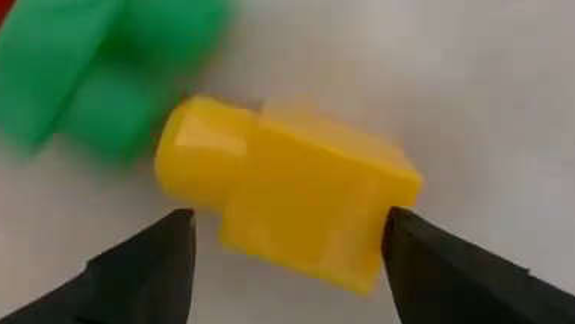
Please determine whether the green block at (103, 47) is closer to the camera than point (516, 214).
yes

How far does the camera sit from the yellow block at (291, 194)?
108 millimeters, roughly.

Please compute the straight-line distance between the green block at (103, 47) and the yellow block at (291, 194).
~53 millimeters

Depth of point (357, 297) from the viewer?
Roughly 154 millimeters from the viewpoint.

Say whether point (173, 114) is located less than 50 millimeters from the camera that shot this.
no

Is point (568, 111) in excess of 70 millimeters from the lens?
yes

Where along the depth axis is point (568, 174), counting from the camera?
It's 142 millimeters away.

Is it point (537, 299) or point (300, 123) that's closer to the camera?
Point (537, 299), I think.

